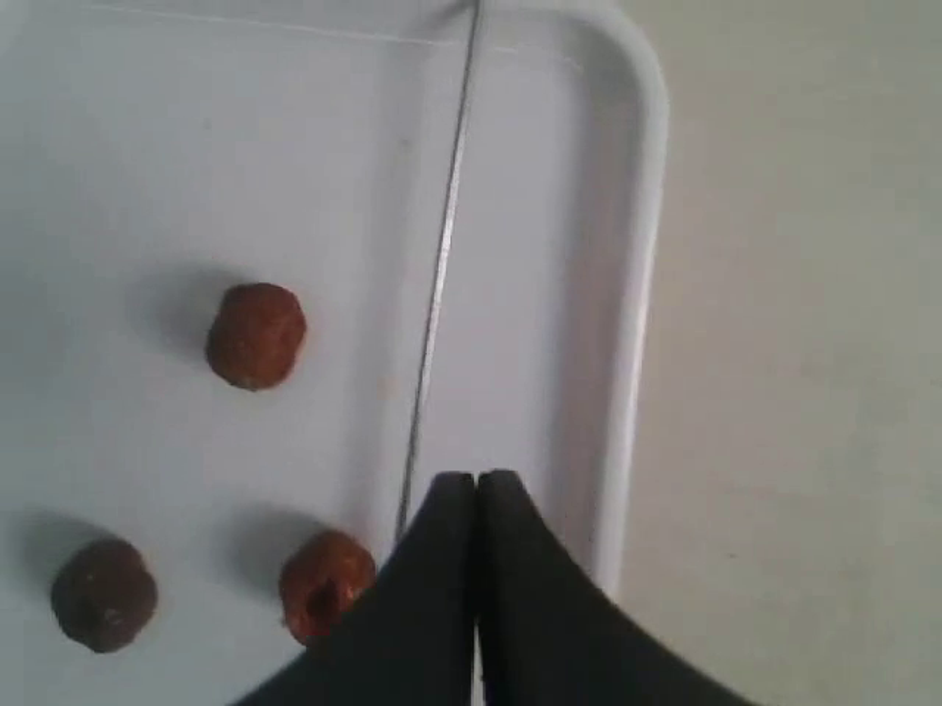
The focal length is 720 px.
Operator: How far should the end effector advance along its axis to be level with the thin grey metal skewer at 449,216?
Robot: 8.2 centimeters
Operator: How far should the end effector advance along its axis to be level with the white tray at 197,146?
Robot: 9.5 centimeters
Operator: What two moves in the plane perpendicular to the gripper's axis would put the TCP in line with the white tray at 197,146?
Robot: left: 7.1 centimeters; up: 5.1 centimeters
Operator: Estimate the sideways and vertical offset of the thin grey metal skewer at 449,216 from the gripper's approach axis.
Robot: left: 0.6 centimeters; up: 3.5 centimeters
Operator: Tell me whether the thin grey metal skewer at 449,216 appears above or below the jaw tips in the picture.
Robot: above
